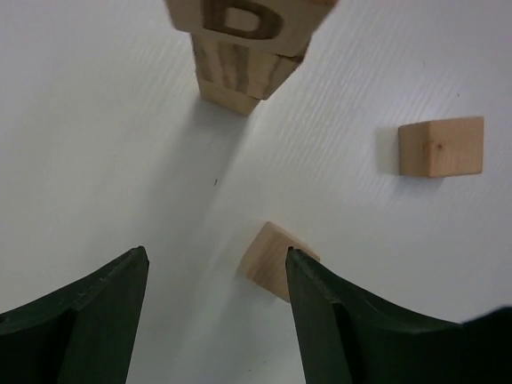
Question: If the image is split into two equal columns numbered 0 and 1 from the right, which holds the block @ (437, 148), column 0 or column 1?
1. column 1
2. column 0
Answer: 2.

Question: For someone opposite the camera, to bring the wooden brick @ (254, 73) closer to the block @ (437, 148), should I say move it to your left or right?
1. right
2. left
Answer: 2.

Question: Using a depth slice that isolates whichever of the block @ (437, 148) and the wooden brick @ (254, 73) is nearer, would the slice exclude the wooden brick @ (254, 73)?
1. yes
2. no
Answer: 2.

